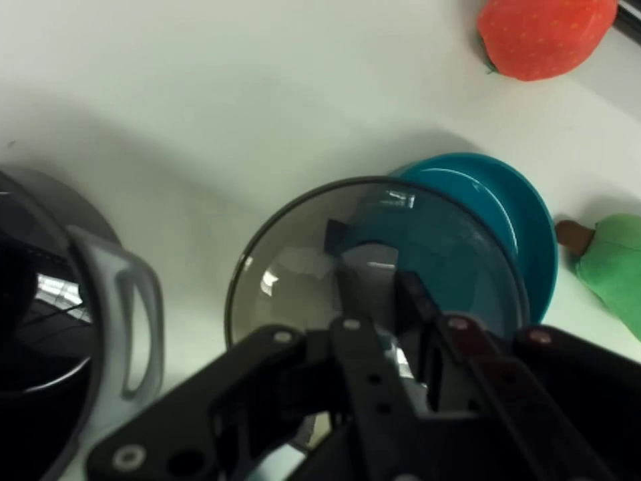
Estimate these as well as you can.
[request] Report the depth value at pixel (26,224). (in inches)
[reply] 8.0 in.
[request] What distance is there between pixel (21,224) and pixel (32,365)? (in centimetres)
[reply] 6.2 cm.
